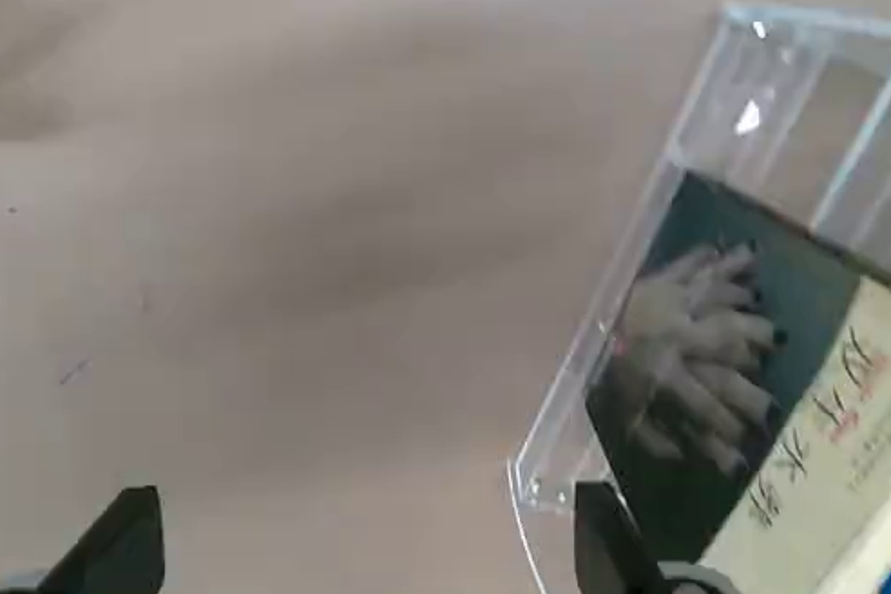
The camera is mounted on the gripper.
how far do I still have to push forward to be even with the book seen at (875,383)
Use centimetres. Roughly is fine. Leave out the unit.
8
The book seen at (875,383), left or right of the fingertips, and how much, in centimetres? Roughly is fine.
16 right
